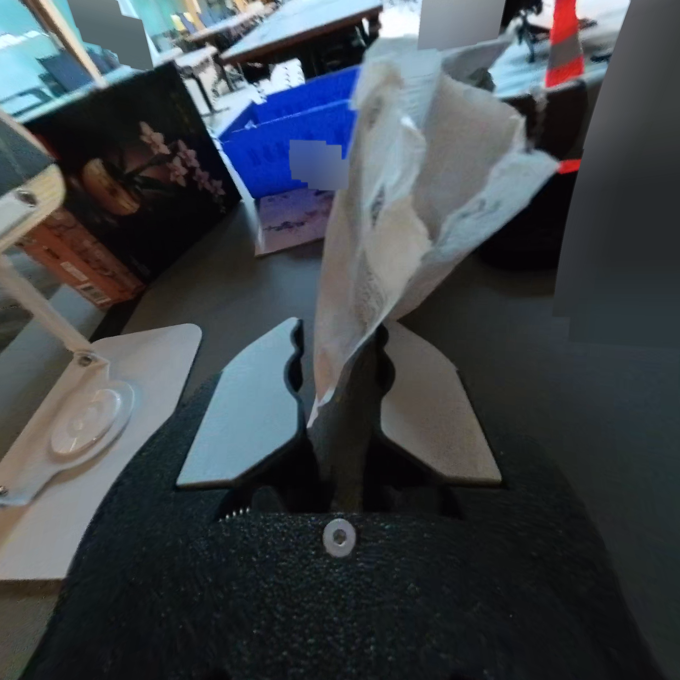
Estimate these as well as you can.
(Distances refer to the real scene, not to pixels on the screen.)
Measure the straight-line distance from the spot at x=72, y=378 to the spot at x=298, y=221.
approximately 34 cm
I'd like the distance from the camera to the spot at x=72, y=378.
approximately 31 cm
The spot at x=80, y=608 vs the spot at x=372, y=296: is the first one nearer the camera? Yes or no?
yes
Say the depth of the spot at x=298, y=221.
approximately 42 cm
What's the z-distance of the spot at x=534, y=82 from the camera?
approximately 226 cm
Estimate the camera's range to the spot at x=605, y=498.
approximately 16 cm
